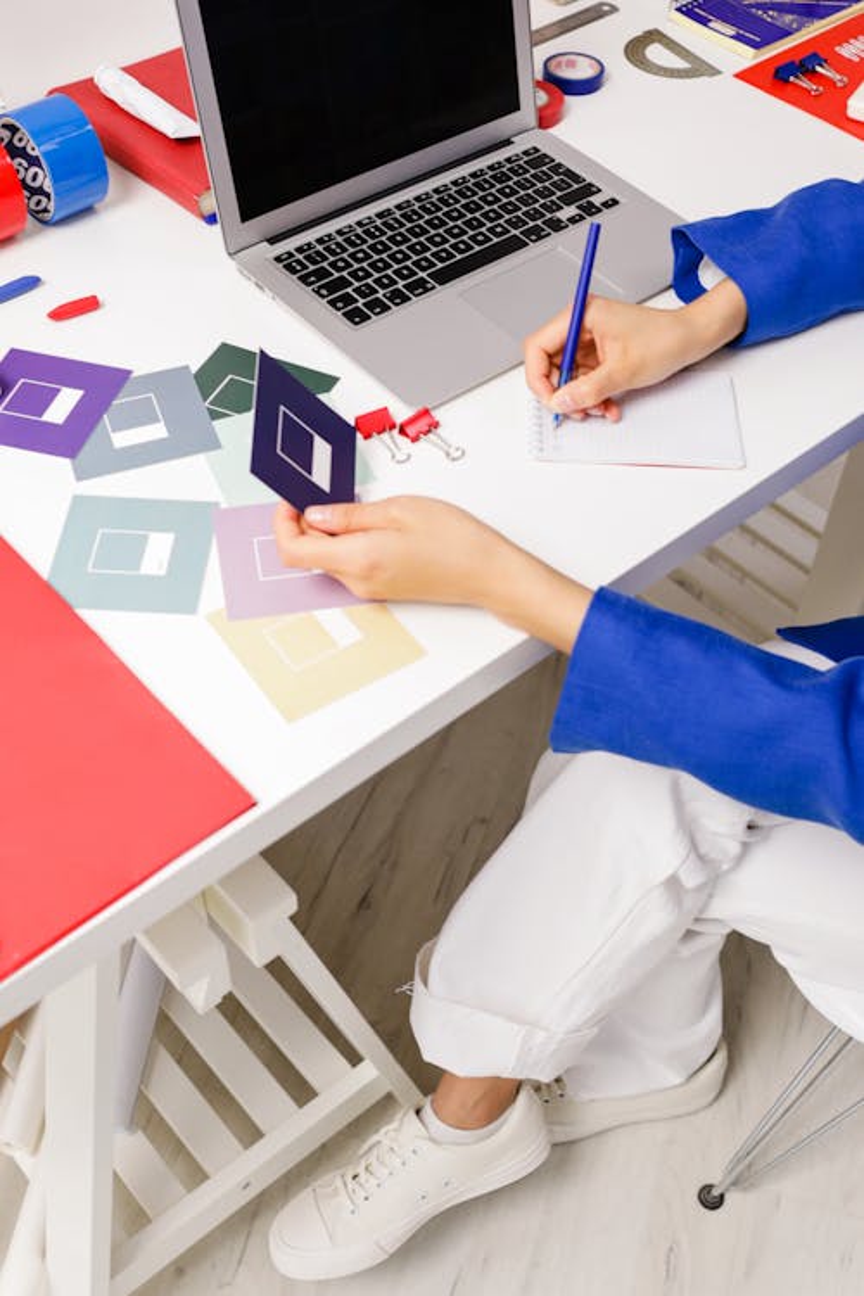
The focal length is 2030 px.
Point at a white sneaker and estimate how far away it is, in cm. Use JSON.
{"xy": [401, 1193], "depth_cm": 166.0}
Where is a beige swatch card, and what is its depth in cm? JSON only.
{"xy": [318, 654], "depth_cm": 129.6}
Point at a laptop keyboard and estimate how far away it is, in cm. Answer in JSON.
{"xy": [444, 234], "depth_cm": 156.1}
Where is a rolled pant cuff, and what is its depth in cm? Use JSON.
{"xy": [488, 1037], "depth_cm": 152.9}
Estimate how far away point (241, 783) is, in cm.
122.9
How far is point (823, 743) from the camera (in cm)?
125.6
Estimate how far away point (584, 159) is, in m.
1.644
